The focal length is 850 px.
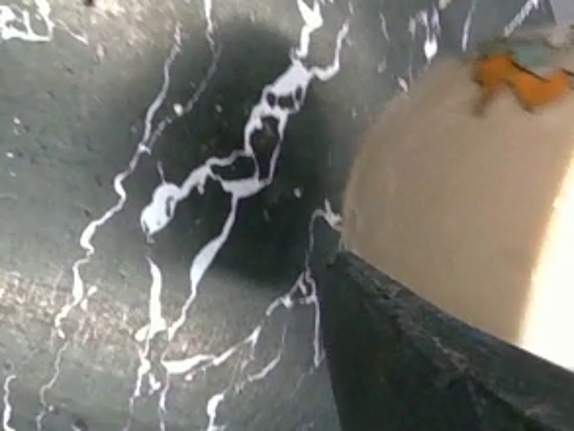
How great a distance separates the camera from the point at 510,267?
189 millimetres

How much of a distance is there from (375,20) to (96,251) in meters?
0.144

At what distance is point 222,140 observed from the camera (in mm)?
326

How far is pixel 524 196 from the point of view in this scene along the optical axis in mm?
187

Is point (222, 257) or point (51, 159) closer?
point (51, 159)

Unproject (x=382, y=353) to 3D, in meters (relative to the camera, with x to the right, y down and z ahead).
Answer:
(0.012, 0.018, 0.119)

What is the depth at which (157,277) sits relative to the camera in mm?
326

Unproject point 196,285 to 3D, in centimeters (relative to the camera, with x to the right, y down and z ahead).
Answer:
(-3.6, 2.7, 33.4)

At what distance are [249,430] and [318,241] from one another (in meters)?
0.083

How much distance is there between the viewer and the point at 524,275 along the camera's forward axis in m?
0.187

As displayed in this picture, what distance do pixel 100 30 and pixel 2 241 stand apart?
0.084 metres

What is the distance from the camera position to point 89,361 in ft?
1.051

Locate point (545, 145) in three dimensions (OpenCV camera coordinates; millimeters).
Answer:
(53, -15, 187)

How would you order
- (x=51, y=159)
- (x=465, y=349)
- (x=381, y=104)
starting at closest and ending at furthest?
(x=465, y=349) → (x=51, y=159) → (x=381, y=104)

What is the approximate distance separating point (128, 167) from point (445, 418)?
232 mm

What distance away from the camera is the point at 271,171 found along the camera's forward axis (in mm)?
338

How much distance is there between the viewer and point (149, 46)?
30.6cm

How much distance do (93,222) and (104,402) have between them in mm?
72

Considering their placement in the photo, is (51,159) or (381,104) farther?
(381,104)

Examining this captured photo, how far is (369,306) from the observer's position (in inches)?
4.98

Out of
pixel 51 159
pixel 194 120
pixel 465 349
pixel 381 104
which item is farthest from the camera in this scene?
pixel 381 104

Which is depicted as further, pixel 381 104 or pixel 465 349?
pixel 381 104

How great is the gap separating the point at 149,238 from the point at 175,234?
0.034 ft
